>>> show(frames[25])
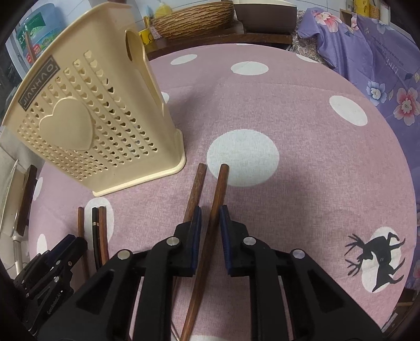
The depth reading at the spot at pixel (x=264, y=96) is twenty centimetres.
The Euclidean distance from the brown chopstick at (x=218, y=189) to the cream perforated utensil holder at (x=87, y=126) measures twelve centimetres.
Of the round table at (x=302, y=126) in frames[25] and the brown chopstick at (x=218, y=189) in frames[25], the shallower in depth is the brown chopstick.
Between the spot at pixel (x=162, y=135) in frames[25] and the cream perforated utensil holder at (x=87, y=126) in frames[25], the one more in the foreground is the cream perforated utensil holder at (x=87, y=126) in frames[25].
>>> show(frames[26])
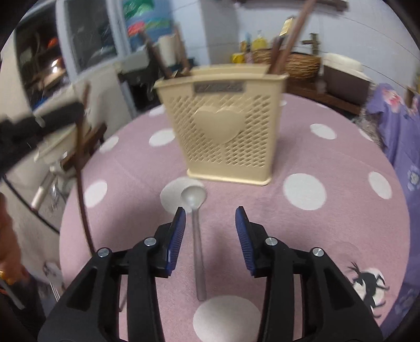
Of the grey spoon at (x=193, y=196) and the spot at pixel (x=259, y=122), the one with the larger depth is the grey spoon at (x=193, y=196).
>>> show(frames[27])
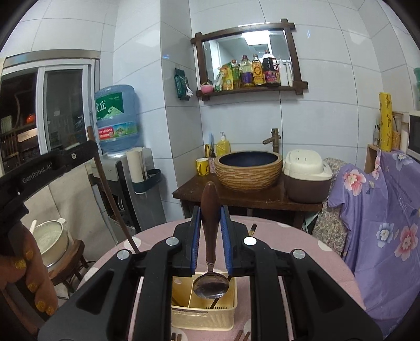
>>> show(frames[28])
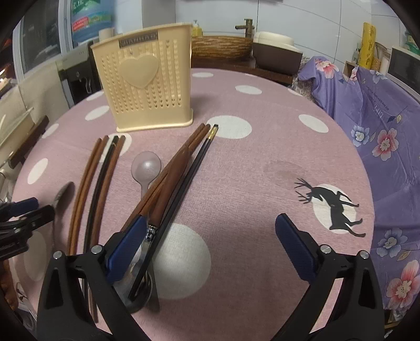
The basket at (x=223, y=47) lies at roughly sixty centimetres from the camera.
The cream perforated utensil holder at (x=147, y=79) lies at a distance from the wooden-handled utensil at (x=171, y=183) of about fifteen centimetres.
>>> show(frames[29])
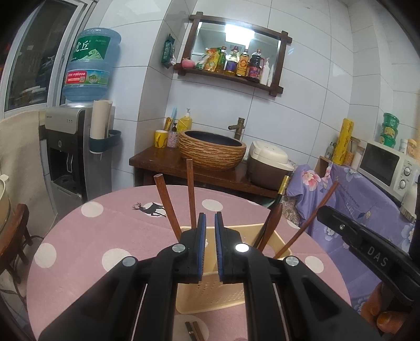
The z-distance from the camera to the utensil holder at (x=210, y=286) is fifteen centimetres.
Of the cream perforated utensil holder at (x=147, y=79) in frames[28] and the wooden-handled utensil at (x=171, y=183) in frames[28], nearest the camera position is the wooden-handled utensil.
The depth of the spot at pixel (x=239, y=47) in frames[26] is ninety-one centimetres.
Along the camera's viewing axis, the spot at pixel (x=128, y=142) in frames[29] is seventy-nine centimetres out.
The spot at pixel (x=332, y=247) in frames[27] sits fifty-five centimetres from the camera.
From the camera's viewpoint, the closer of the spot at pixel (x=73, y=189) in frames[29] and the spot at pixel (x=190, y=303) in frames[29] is the spot at pixel (x=190, y=303) in frames[29].
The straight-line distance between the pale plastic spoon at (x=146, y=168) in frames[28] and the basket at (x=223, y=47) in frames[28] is seventy-three centimetres.
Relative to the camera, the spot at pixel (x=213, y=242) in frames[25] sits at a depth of twelve centimetres.
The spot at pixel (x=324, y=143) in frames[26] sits twenty-eight centimetres from the camera.
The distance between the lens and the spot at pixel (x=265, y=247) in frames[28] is twelve centimetres.
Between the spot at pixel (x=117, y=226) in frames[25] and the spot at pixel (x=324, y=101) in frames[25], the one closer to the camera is the spot at pixel (x=117, y=226) in frames[25].
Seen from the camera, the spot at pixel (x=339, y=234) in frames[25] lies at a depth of ten centimetres.
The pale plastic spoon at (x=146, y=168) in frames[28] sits seventeen centimetres from the camera.
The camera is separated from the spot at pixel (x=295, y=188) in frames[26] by twenty-two centimetres.
